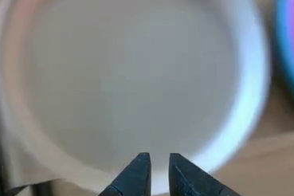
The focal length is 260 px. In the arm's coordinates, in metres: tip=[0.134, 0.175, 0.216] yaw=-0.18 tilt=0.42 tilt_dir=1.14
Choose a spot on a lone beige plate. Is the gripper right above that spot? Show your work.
Lone beige plate: at (130, 78)
Going straight down, the gripper lands at: (139, 152)
Gap right in the image ≈ -0.008 m
Gap up in the image ≈ 0.055 m
Image right, in the arm's axes = (cos(yaw), sin(yaw)) = (cos(-0.18), sin(-0.18)) = (0.984, -0.179)
Image up, in the arm's axes = (-sin(yaw), cos(yaw)) = (0.179, 0.984)
Move = gap right × image right + gap up × image up = -0.008 × (0.984, -0.179) + 0.055 × (0.179, 0.984) = (0.002, 0.056) m
Goal = tip + move = (0.134, 0.175) + (0.002, 0.056) = (0.136, 0.231) m
Length of the move = √(0.002² + 0.056²) = 0.056 m
Lined up (within 0.02 m)? 0.056 ≥ 0.02, so no
